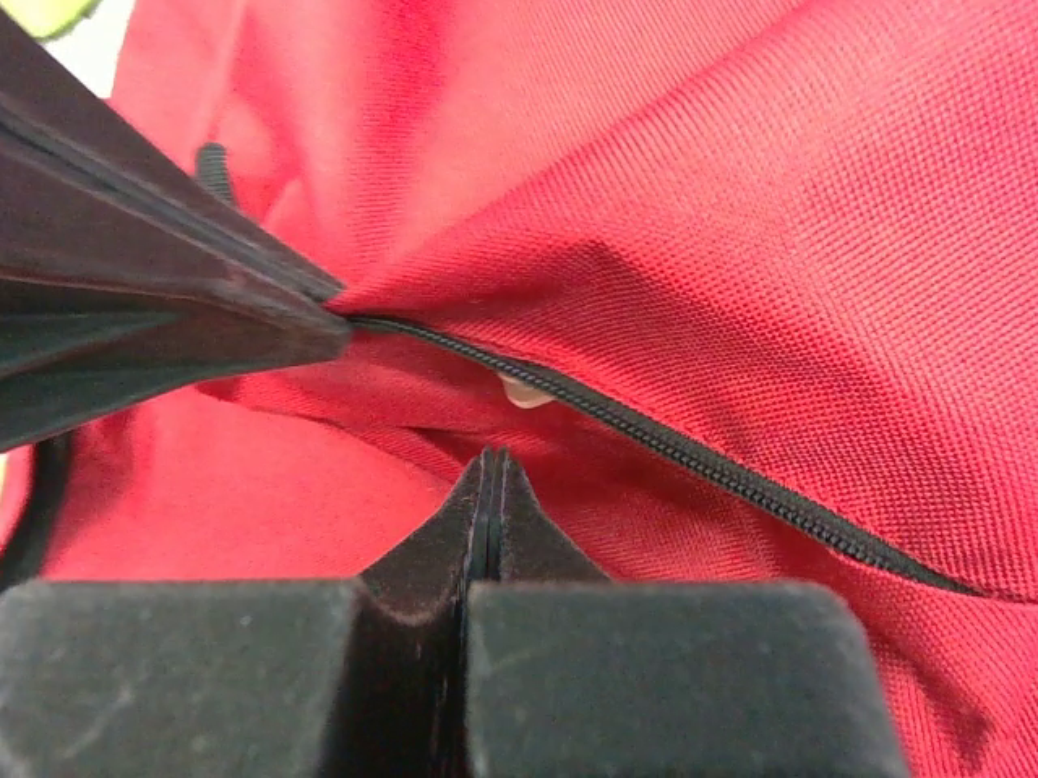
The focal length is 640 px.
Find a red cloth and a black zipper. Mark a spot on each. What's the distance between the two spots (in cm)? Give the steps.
Red cloth: pixel (748, 214), depth ≈ 10.4 cm
Black zipper: pixel (823, 525), depth ≈ 11.5 cm
Offset across the image ≈ 5.6 cm
Depth offset = 11.5 − 10.4 = 1.1 cm
Total distance = √(offset across the image² + depth offset²) = √(5.6² + 1.1²) = 5.7 cm
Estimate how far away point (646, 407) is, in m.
0.129
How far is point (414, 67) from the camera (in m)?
0.149
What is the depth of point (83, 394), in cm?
10.3
